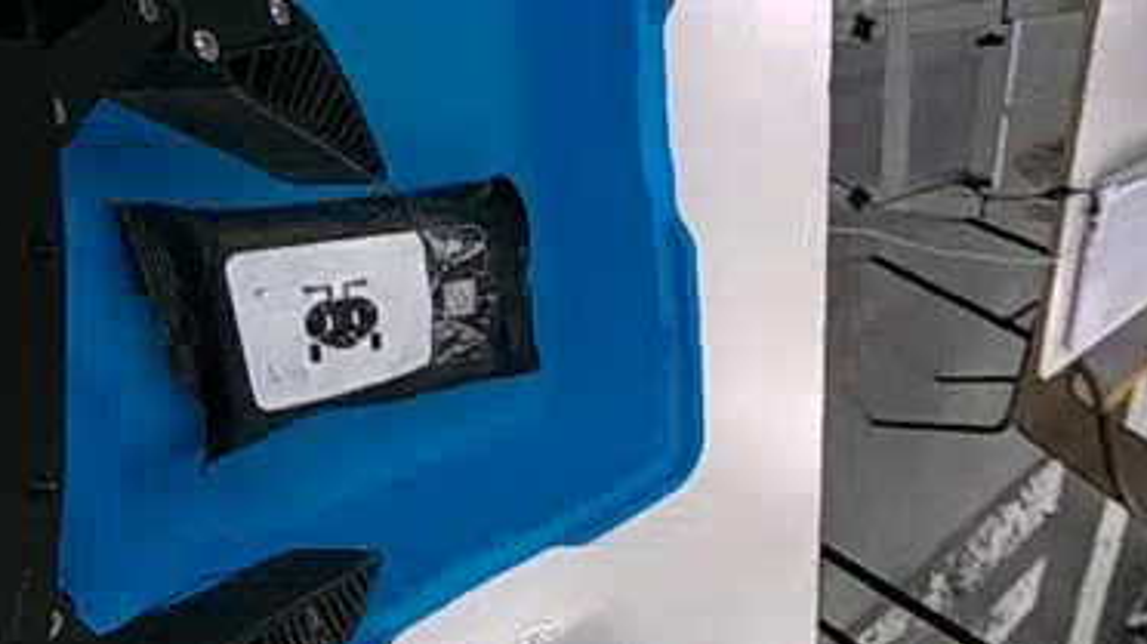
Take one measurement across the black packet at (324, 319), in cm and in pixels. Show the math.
Physical size ≈ 13.0 cm
Edges: (164, 331), (527, 305)
Size in pixels = √((527 − 164)² + (331 − 305)²) = 364 px
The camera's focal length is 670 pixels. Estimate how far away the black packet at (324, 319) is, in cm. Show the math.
Distance = focal length × physical size / size in pixels = 670 × 13.0 / 364 = 23.9 cm
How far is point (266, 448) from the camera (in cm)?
26.5
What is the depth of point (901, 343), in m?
2.104
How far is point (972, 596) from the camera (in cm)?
325.8
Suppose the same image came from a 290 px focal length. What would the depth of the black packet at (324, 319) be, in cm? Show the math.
Distance = focal length × physical size / size in pixels = 290 × 13.0 / 364 = 10.4 cm
